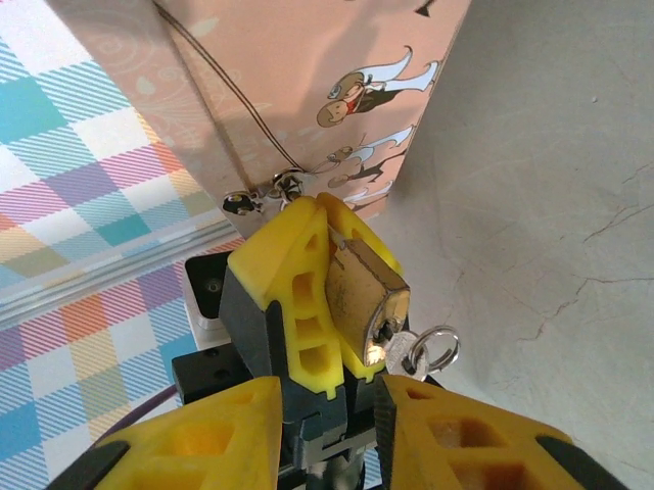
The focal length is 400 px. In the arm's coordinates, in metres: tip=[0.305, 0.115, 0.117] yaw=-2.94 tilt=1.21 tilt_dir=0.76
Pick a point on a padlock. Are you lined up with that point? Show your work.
Padlock: at (360, 291)
Spot straight below the gripper: right of the image
Offset right in the image ≈ -0.025 m
Offset up in the image ≈ -0.008 m
Image right, in the arm's axes = (cos(yaw), sin(yaw)) = (cos(-2.94), sin(-2.94)) = (-0.980, -0.200)
Image up, in the arm's axes = (-sin(yaw), cos(yaw)) = (0.200, -0.980)
Move = offset right × image right + offset up × image up = -0.025 × (-0.980, -0.200) + (-0.008) × (0.200, -0.980) = (0.023, 0.013) m
Goal = tip + move = (0.305, 0.115) + (0.023, 0.013) = (0.328, 0.128) m
Length of the move = √(0.023² + 0.013²) = 0.026 m
Lined up (within 0.02 m)? 0.026 ≥ 0.02, so no
